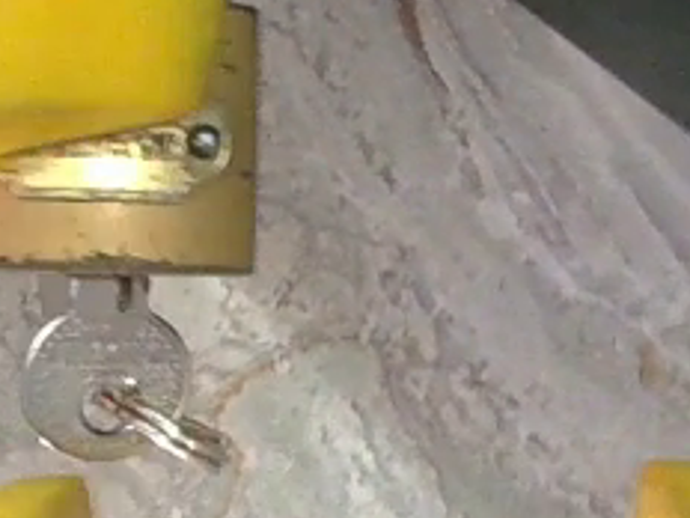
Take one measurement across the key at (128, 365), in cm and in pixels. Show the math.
Real size ≈ 1.6 cm
Edge pixels: (124, 456), (132, 277)
Size in pixels = √((132 - 124)² + (456 - 277)²) = 179 px
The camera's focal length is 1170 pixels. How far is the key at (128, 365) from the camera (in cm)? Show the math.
Depth = focal length × real size / size in pixels = 1170 × 1.6 / 179 = 10.5 cm
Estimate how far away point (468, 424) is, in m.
0.136
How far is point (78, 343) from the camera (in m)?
0.105
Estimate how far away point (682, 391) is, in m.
0.132
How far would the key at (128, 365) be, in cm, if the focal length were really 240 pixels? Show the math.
Depth = focal length × real size / size in pixels = 240 × 1.6 / 179 = 2.1 cm
